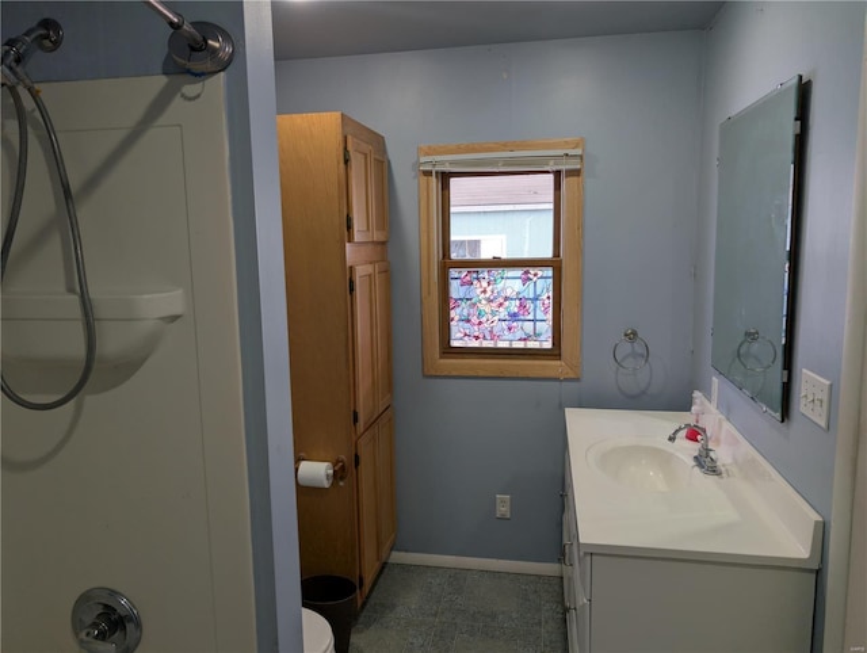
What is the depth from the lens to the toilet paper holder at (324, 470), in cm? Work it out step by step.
Edges: (295, 471), (347, 473)
Physical size across the line of sight ≈ 20.8 cm
Size in the image = sqrt((347 - 295)^2 + (473 - 471)^2) = 52 px
Focal length ≈ 600 px
Distance from the camera = focal length * physical size / size in the image = 600 * 20.8 / 52 = 240.0 cm
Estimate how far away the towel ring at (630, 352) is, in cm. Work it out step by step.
Edges: (630, 327), (630, 371)
Physical size across the line of sight ≈ 20.3 cm
Size in the image = 371 - 327 = 44 px
Distance from the camera = focal length * physical size / size in the image = 600 * 20.3 / 44 = 276.8 cm
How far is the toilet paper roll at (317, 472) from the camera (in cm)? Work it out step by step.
Edges: (296, 474), (334, 474)
Physical size across the line of sight ≈ 12.4 cm
Size in the image = 334 - 296 = 38 px
Distance from the camera = focal length * physical size / size in the image = 600 * 12.4 / 38 = 195.8 cm
